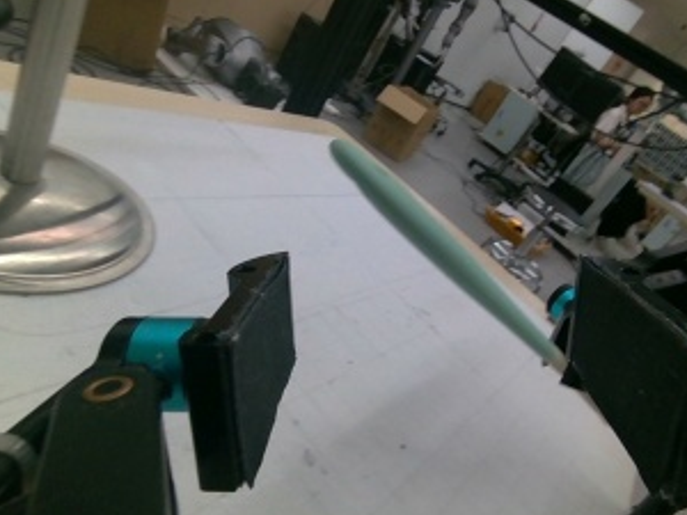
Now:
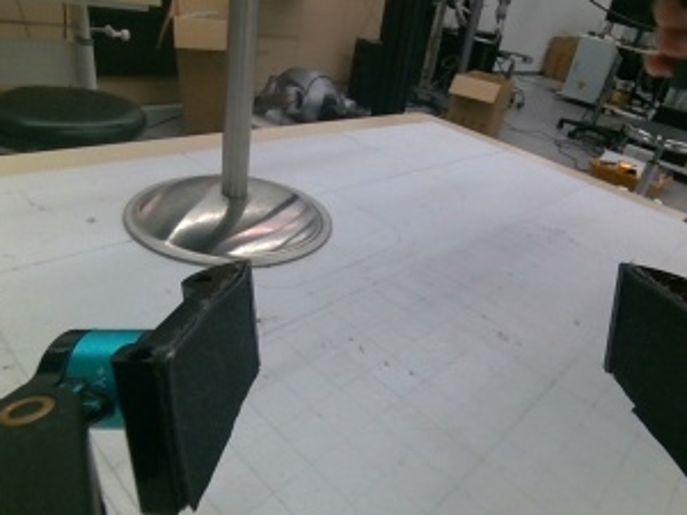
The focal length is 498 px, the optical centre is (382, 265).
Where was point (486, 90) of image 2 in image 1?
[412, 110]
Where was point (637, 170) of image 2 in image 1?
[525, 229]
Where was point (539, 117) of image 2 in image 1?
[454, 150]
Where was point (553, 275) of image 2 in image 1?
[397, 372]
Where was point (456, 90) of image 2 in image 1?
[384, 100]
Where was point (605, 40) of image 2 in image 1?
[531, 100]
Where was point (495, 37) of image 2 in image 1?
[436, 61]
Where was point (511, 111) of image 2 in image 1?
[431, 136]
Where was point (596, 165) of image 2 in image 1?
[490, 213]
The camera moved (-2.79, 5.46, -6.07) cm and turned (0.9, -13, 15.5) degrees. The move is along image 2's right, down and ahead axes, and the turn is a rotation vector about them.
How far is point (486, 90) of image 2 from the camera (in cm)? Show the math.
Same point in image 1: (412, 110)
Lens distortion: small
With the camera's turn undone = (412, 110) rotated by (-0.9, 13, -15.5) degrees = (484, 96)
Disparity in y = 96 − 90 = 6 px, too small to triangulate
Estimated depth ≈ 264.9 cm
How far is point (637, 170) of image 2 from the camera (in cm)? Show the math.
Same point in image 1: (525, 229)
Lens distortion: small
With the camera's turn undone = (525, 229) rotated by (-0.9, 13, -15.5) degrees = (641, 177)
Disparity in y = 177 − 170 = 7 px, too small to triangulate
Estimated depth ≈ 256.5 cm
